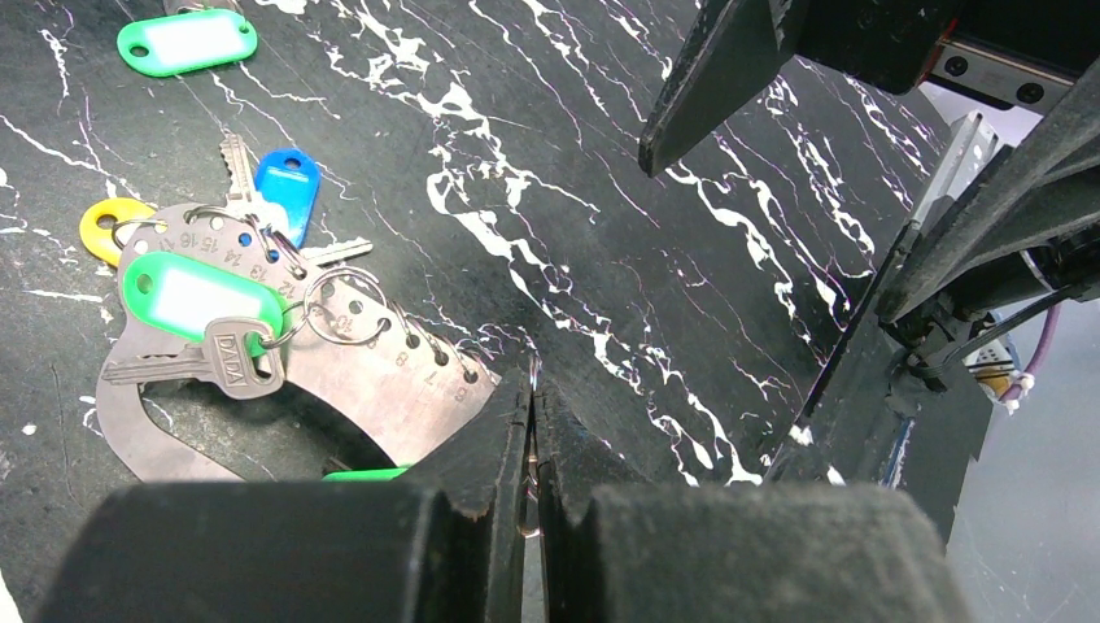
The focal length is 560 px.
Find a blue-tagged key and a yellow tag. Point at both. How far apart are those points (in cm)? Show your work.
Blue-tagged key: pixel (288, 174), depth ≈ 21.0 cm
Yellow tag: pixel (119, 208), depth ≈ 18.3 cm
Gap across the image ≈ 4.8 cm
Depth gap = 21.0 − 18.3 = 2.7 cm
Straight-line distance = √(gap across the image² + depth gap²) = √(4.8² + 2.7²) = 5.5 cm
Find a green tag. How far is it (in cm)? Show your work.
Position in the image: (184, 42)
Edge pixels: (121, 54), (254, 30)
Size in the image = √((254 − 121)² + (54 − 30)²) = 135 px
Physical size ≈ 4.9 cm
Distance = focal length × physical size / size in the image = 560 × 4.9 / 135 = 20.3 cm
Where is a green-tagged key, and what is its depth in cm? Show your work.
Position in the image: (180, 292)
Edge pixels: (189, 339), (214, 268)
Size in the image = √((214 − 189)² + (339 − 268)²) = 75 px
Physical size ≈ 2.2 cm
Distance = focal length × physical size / size in the image = 560 × 2.2 / 75 = 16.4 cm
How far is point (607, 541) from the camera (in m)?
0.031
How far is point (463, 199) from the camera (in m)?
0.253
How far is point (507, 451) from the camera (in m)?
0.090
